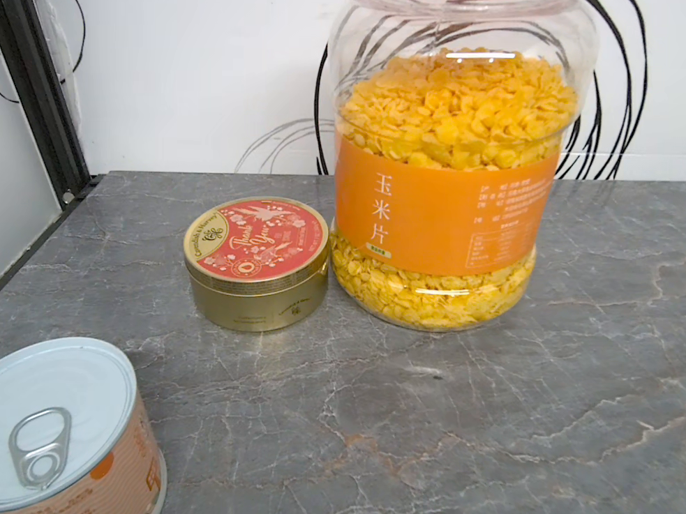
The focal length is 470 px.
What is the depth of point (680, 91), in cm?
43.7
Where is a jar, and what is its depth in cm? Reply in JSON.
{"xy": [462, 43], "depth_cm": 21.1}
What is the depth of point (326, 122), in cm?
48.5
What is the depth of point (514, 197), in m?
0.242
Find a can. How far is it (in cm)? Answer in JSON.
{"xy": [43, 447], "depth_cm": 17.4}
